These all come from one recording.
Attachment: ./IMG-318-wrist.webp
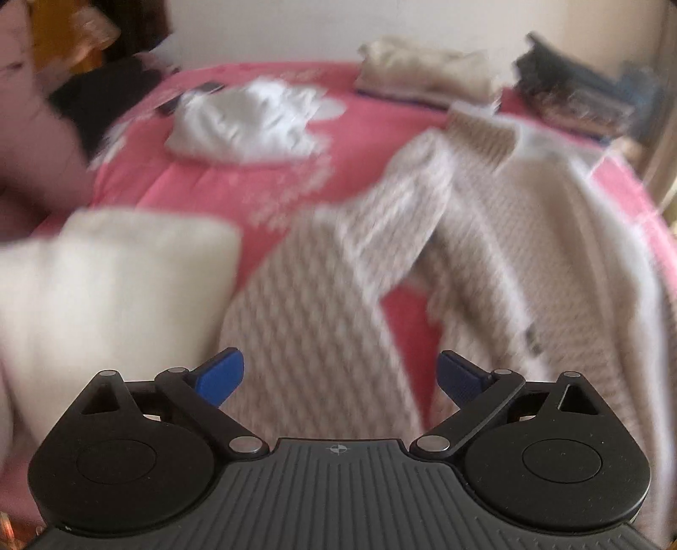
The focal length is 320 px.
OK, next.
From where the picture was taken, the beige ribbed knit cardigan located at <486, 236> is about 283 mm away.
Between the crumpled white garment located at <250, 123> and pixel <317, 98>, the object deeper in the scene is pixel <317, 98>.
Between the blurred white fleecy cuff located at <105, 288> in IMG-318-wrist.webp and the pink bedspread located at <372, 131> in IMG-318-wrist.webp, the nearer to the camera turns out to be the blurred white fleecy cuff.
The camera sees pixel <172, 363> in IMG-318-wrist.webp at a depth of 203 mm.
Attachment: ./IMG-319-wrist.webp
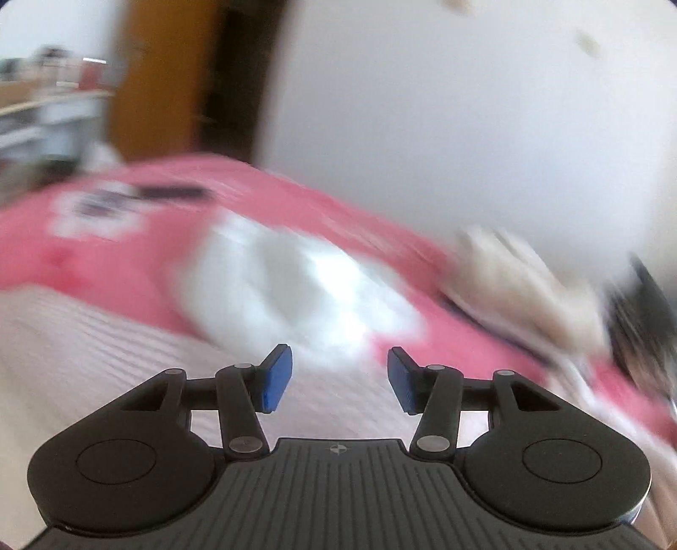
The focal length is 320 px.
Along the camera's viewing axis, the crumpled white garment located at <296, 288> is 285 mm out.
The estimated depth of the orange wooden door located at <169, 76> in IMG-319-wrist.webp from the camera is 1342 mm.
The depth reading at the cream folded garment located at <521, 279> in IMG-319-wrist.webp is 376 mm.
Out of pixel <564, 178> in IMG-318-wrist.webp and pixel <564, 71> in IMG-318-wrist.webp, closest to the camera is pixel <564, 178> in IMG-318-wrist.webp.
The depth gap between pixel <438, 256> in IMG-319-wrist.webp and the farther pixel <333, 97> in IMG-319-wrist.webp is 772 mm.
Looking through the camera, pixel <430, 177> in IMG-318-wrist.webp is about 273 mm away.
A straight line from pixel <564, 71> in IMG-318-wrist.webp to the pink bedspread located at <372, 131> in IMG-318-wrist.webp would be 432 mm long.
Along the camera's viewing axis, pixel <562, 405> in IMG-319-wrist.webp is 66 mm out.
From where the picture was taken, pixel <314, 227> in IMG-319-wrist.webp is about 525 mm away.
